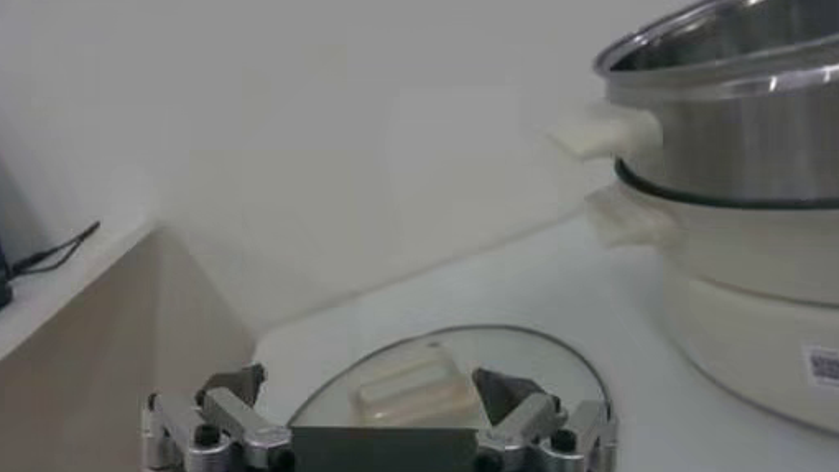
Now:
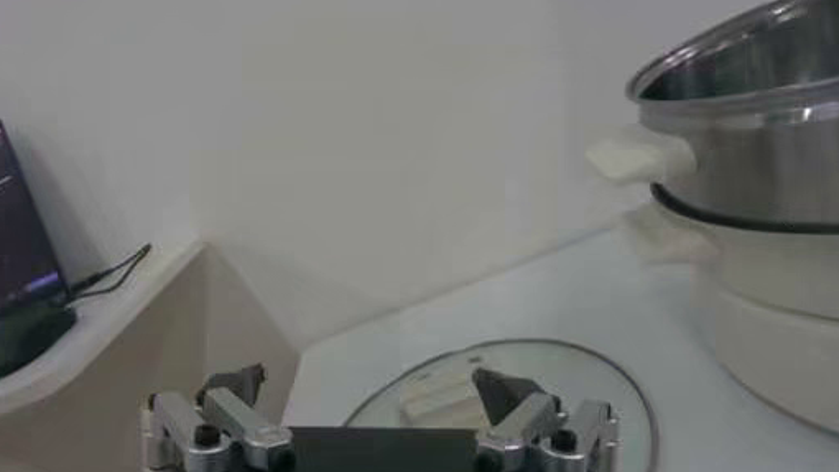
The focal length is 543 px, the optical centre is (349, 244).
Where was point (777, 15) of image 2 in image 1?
out of view
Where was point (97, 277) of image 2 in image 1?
[41, 255]
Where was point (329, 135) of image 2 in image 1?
[290, 112]
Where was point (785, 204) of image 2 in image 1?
[751, 180]
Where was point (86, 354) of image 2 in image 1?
[18, 333]
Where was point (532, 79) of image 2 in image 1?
[498, 62]
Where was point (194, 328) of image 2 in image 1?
[145, 311]
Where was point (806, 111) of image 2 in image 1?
[773, 80]
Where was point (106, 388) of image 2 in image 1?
[49, 374]
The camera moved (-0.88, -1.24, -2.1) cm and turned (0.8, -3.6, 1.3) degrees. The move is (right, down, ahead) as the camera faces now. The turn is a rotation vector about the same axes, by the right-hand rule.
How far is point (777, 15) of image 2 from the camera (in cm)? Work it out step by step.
Same point in image 1: out of view, so can't triangulate
Depth by eye ≈ 39.4 cm
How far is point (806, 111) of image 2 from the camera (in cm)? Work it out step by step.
Same point in image 1: (773, 80)
Lens distortion: small
With the camera's turn undone = (773, 80) rotated by (-0.8, 3.6, -1.3) degrees = (825, 69)
Parallax in y = 69 − 111 = -42 px
Pixels from centre = 69 − 244 = -175 px
Depth = (focal length × move down − pixels from centre × move ahead) / parallax = (543 × (-1.24) − (-175) × (-2.1)) / (-42) = (-673.32 − 367.5) / (-42) = -1040.82 / (-42) = 24.8 cm
